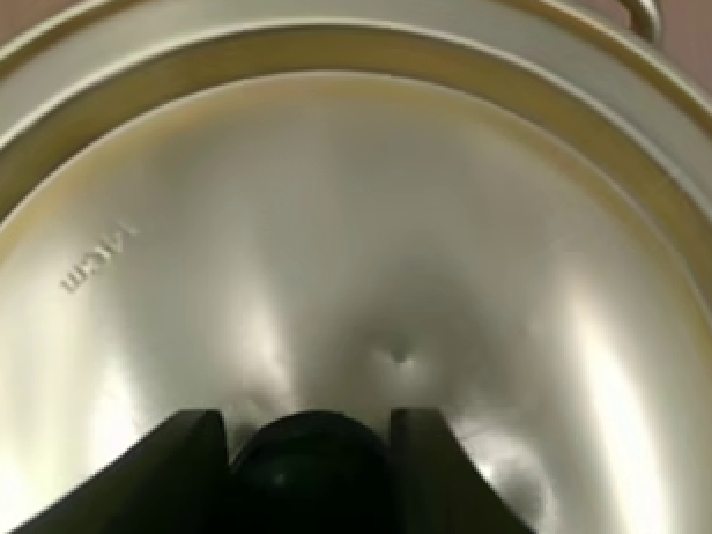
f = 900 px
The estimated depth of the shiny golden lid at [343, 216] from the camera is 15 centimetres.
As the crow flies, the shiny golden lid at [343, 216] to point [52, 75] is 5 centimetres.
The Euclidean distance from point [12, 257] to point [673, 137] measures 11 centimetres.
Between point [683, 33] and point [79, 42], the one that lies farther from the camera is point [683, 33].
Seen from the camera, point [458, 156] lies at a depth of 15 centimetres.
